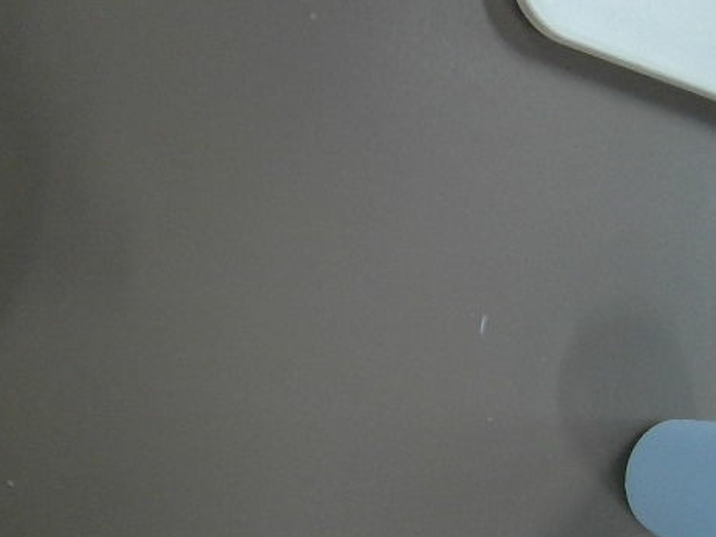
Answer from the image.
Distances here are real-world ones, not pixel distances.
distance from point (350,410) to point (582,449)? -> Close to 121 millimeters.
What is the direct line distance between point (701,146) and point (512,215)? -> Estimated: 116 millimeters.
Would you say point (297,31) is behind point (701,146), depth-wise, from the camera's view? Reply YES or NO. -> NO
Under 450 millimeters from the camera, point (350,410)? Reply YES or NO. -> YES
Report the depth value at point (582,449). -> I'd say 343 millimeters.
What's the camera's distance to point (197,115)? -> I'd say 280 millimeters.
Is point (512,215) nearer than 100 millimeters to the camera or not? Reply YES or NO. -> NO
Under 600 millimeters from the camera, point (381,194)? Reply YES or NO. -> YES
